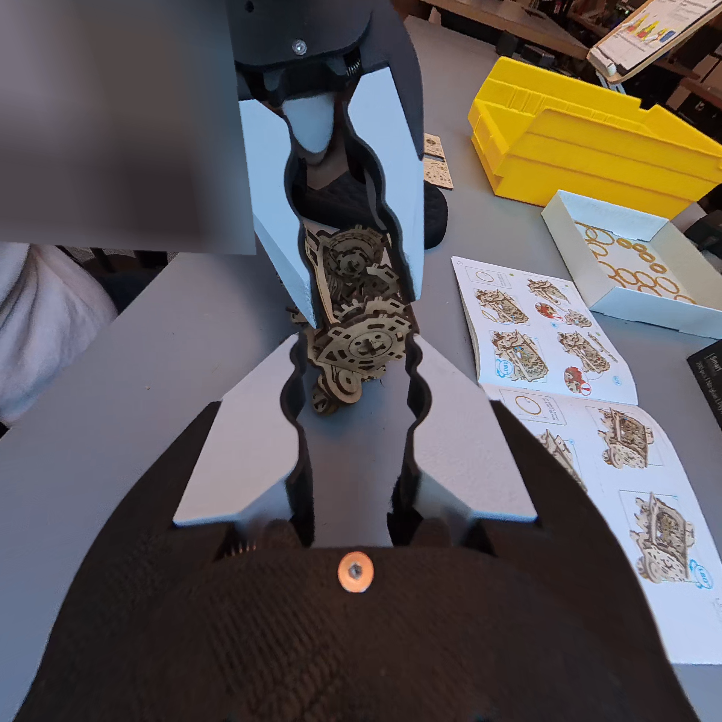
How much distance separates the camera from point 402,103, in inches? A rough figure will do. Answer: 5 inches
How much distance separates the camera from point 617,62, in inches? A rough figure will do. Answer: 32 inches
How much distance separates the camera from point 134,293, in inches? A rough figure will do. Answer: 14 inches
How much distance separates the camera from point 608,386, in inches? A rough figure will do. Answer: 10 inches
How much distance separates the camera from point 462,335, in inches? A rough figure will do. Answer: 10 inches
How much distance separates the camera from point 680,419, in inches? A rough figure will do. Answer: 10 inches
